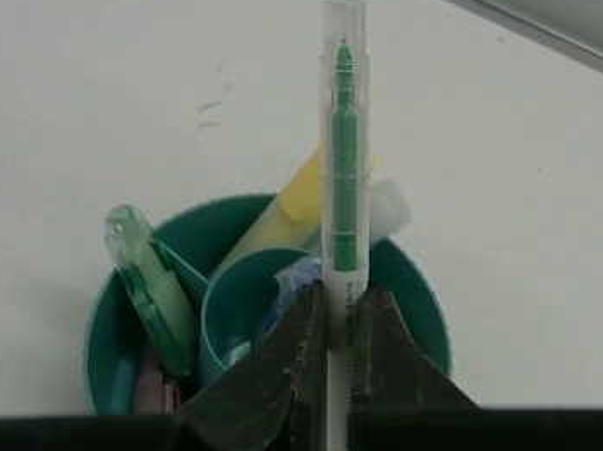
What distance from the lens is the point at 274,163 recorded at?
1.468 feet

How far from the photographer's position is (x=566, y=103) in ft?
1.722

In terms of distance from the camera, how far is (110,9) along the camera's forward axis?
501 mm

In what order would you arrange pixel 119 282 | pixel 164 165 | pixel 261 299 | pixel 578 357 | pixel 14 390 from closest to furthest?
pixel 261 299
pixel 119 282
pixel 14 390
pixel 578 357
pixel 164 165

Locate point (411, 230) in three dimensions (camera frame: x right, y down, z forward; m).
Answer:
(0.072, 0.003, 0.434)

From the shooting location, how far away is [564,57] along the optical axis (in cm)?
55.6

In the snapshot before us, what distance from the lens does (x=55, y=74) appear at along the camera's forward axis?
460 mm

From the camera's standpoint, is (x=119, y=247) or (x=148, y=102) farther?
(x=148, y=102)

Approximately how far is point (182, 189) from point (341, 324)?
30.3cm

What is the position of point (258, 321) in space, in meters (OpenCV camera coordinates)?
(-0.016, 0.038, 0.268)

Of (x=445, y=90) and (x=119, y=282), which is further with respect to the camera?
(x=445, y=90)

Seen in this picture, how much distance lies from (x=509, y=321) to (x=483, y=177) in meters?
0.112

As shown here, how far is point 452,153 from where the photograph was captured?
47.7cm

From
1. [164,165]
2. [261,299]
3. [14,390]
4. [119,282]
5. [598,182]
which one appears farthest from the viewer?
[598,182]

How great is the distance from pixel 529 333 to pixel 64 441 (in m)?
0.405

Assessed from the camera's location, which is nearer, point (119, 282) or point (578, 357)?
point (119, 282)

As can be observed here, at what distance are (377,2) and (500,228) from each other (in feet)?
0.747

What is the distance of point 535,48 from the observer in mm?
554

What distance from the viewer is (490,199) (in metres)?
0.459

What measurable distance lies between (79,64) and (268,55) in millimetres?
129

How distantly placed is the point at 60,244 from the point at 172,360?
0.443ft

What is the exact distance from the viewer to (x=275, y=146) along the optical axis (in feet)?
1.493

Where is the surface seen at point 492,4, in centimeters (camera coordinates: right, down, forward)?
(17.3, -20.2, 59.6)
